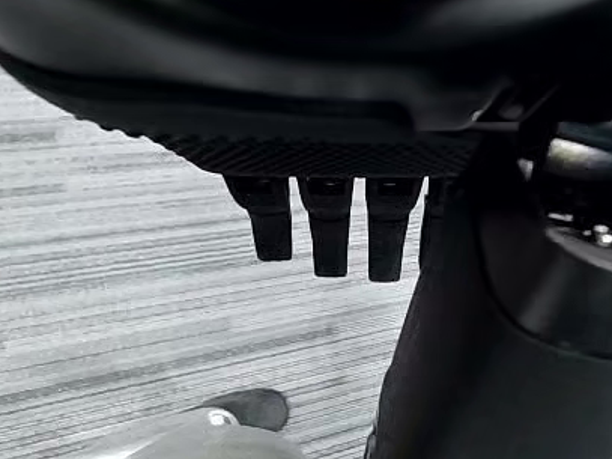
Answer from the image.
If I'm looking through this camera, how far away is point <327, 318> (centimeters)? A rough figure will do.

59 centimeters

how far point <516, 331> from point <203, 280>
Measure in centimeters. A rough figure will do.

57 centimeters

How far away from the viewer does point <238, 324> sit (centimeters)? A rough figure will do.

58 centimeters

